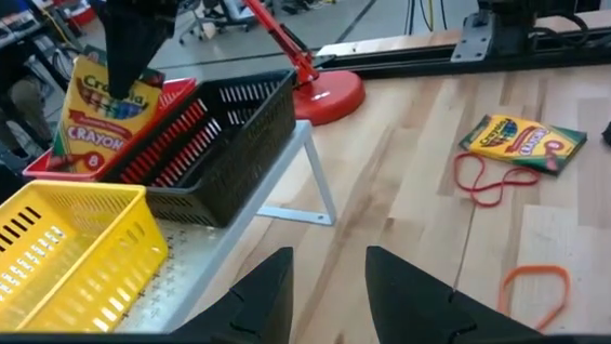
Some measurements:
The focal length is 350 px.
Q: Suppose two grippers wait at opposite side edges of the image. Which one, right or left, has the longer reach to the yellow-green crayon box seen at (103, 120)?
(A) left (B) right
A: (B)
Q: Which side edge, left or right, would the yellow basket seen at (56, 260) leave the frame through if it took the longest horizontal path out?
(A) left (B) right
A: (B)
